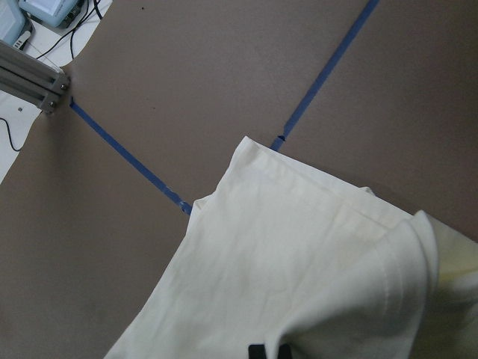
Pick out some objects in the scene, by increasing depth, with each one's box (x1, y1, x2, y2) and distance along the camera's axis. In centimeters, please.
1. gray metal bar: [0, 41, 69, 111], 51.0 cm
2. light blue plastic case: [0, 0, 25, 46], 87.6 cm

